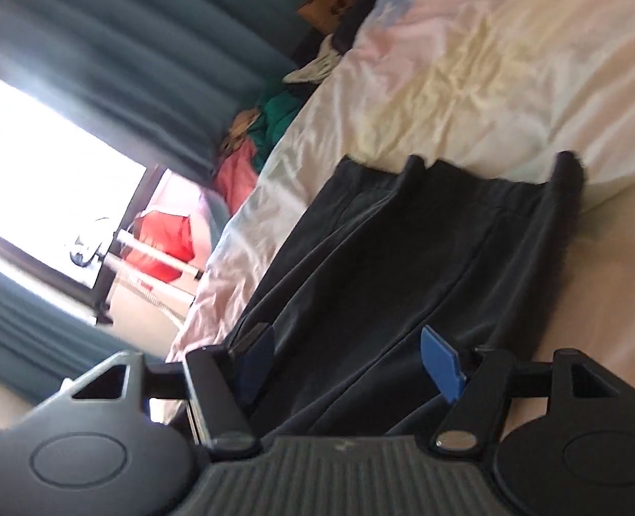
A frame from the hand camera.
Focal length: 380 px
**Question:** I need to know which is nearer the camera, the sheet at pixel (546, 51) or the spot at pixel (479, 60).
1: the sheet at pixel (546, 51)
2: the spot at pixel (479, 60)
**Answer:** 1

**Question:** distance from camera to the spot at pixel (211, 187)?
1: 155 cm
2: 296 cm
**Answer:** 1

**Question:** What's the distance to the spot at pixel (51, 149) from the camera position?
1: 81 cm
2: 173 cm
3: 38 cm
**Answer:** 2

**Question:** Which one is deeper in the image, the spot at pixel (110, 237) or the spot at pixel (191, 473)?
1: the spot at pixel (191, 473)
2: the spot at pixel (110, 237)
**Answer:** 2

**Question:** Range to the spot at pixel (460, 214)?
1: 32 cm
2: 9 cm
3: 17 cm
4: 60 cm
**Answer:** 1

